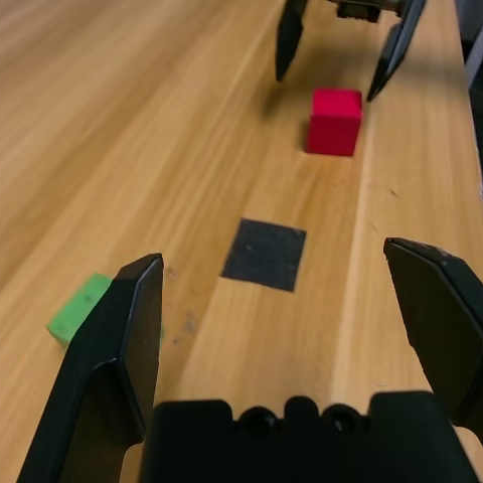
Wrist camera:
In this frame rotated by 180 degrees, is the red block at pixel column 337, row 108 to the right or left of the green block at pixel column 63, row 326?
Left

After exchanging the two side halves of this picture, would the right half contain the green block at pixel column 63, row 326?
Yes

